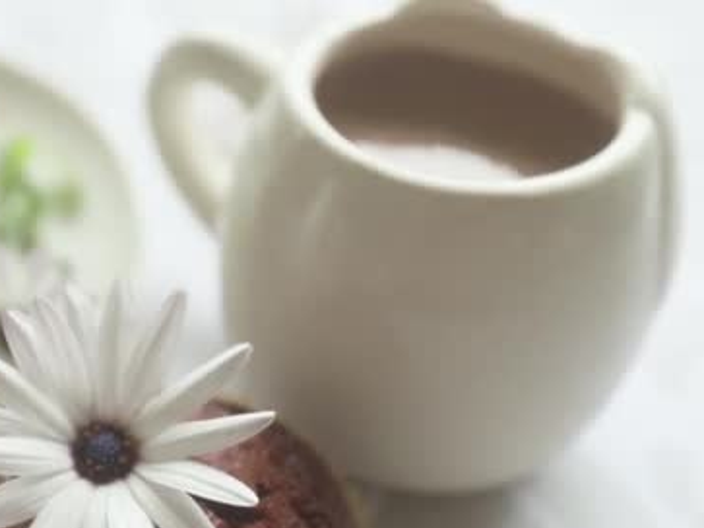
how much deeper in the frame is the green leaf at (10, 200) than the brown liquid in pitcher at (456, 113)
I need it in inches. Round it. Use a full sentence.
In this image, the green leaf at (10, 200) is behind the brown liquid in pitcher at (456, 113) by roughly 3 inches.
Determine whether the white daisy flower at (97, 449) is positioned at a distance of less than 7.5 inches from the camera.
no
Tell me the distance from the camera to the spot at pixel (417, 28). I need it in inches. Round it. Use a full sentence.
The spot at pixel (417, 28) lies at roughly 14 inches from the camera.
